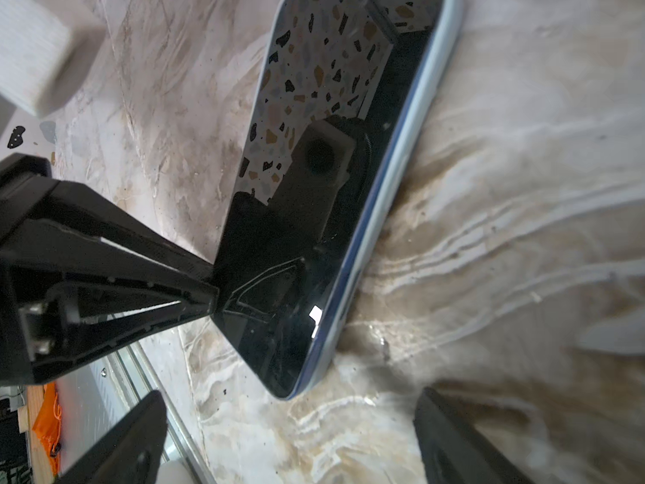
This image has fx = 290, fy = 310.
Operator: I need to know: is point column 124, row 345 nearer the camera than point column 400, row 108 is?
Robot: No
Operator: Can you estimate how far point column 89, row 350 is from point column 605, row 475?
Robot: It comes to 17.3 cm.
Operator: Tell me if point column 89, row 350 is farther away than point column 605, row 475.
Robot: Yes
